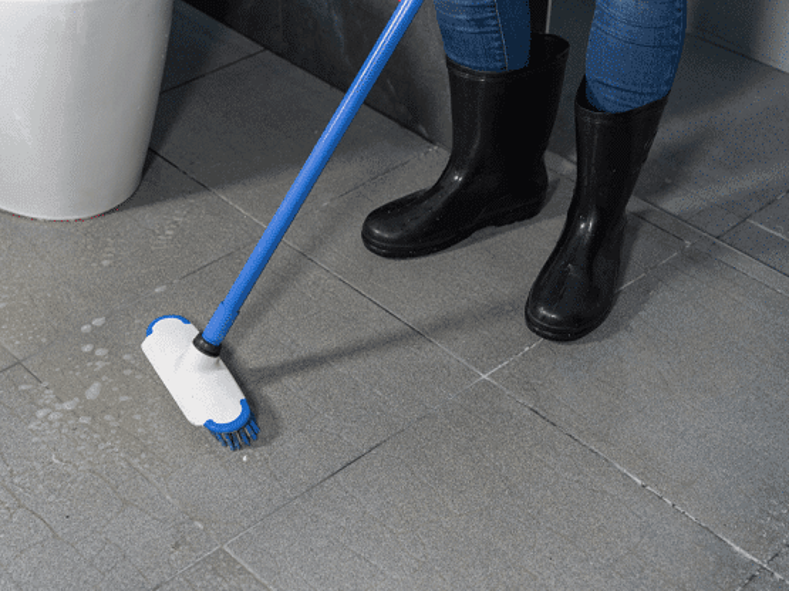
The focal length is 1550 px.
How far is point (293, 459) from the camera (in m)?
1.878
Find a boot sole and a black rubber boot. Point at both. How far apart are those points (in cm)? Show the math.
Boot sole: at (457, 237), depth ≈ 219.5 cm
Black rubber boot: at (592, 222), depth ≈ 206.5 cm
Difference in the image plane ≈ 17.0 cm
Depth difference = 219.5 - 206.5 = 13.0 cm
Straight-line distance = √(difference in the image plane² + depth difference²) = √(17.0² + 13.0²) = 21.4 cm
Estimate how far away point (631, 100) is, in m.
1.966
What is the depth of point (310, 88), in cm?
255.9
